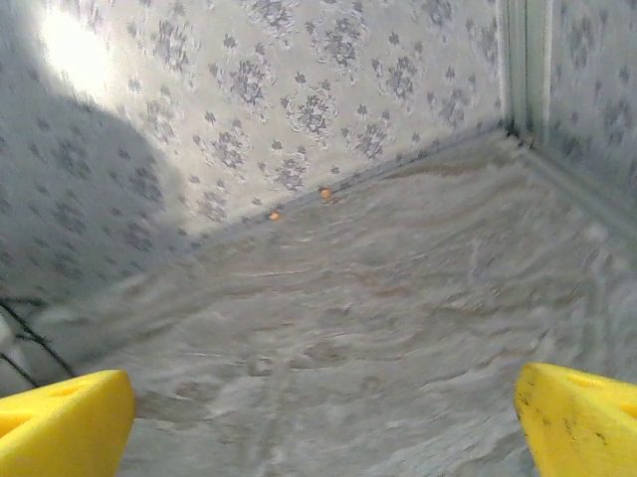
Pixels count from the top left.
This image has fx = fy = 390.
> Tell me the distance between pixel column 185, row 167 and pixel column 484, row 443. Use cm. Roughly is fine. Leave out the unit.
43
> Less than 90 centimeters from the camera: is that where pixel column 185, row 167 is?
Yes.
> From the camera's viewpoint, is pixel column 484, row 443 closer in than pixel column 279, row 359?
Yes.
> Depth check: is pixel column 533, row 296 in front of pixel column 89, row 316 from the camera's point of view?
Yes.
> Distance from pixel column 279, row 359 to pixel column 89, row 316? Use cm. Roughly is fine. Leave out the unit.
30
> Distance of pixel column 125, row 237 from the lens? Use cm. Roughly is fine. Leave out the unit.
54
> Find the depth of pixel column 336, row 21. Use cm. Roughly is fine. Leave out the unit.
42
